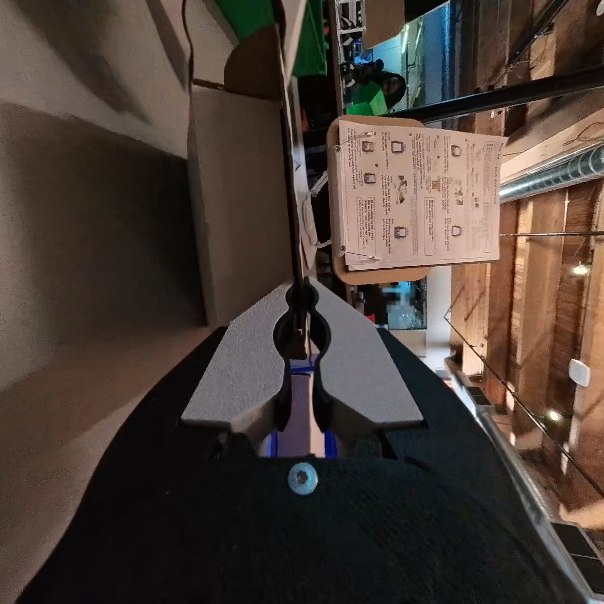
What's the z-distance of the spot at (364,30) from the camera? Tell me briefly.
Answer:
Measured from the camera, the spot at (364,30) is 1519 millimetres away.
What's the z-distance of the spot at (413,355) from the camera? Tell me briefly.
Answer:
Measured from the camera, the spot at (413,355) is 83 millimetres away.
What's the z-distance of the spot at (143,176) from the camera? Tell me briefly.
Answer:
Measured from the camera, the spot at (143,176) is 185 millimetres away.
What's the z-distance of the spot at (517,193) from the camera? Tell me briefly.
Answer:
Measured from the camera, the spot at (517,193) is 3195 millimetres away.
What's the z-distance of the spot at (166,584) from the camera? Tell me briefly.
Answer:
Measured from the camera, the spot at (166,584) is 38 millimetres away.
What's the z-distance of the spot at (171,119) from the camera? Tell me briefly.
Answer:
Measured from the camera, the spot at (171,119) is 215 millimetres away.
